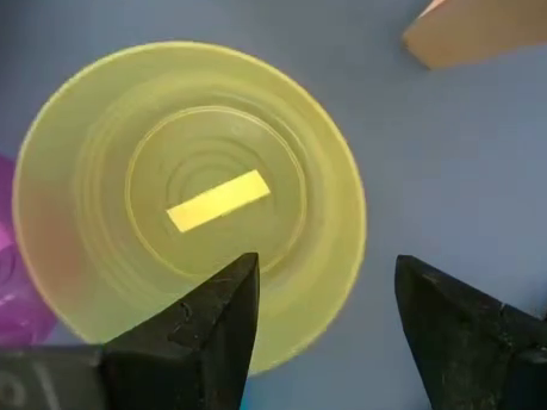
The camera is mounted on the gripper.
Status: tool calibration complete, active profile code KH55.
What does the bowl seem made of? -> Translucent plastic
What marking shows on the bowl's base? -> The base shows concentric circular rings.
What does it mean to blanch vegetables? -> Boil briefly, then cool in ice water
What's the spatial distance between the surface at (387, 61) and the yellow bowl located at (187, 203)? Report lengths in centimetres. -> 10.9 cm
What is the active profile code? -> KH55
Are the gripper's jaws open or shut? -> The gripper's jaws are open.
